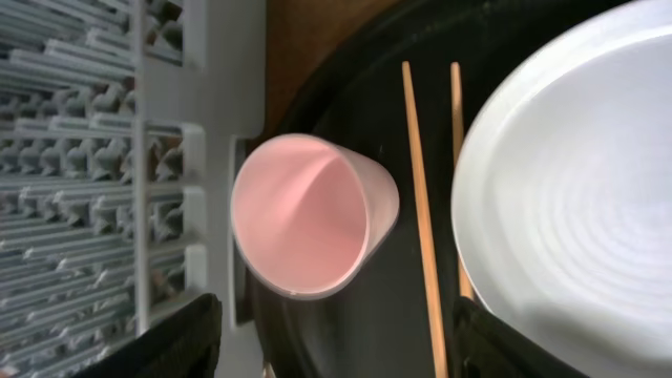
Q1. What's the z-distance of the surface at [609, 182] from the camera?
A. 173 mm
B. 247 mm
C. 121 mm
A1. A. 173 mm

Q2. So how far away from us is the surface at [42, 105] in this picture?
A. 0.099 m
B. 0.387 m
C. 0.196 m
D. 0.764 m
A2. B. 0.387 m

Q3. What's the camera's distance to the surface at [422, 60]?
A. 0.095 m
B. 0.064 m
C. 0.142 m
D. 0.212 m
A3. D. 0.212 m

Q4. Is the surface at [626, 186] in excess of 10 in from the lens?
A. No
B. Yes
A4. A. No

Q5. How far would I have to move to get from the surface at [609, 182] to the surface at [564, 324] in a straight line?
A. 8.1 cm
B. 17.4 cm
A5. A. 8.1 cm

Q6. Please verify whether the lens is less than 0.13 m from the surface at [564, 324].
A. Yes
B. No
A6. B. No

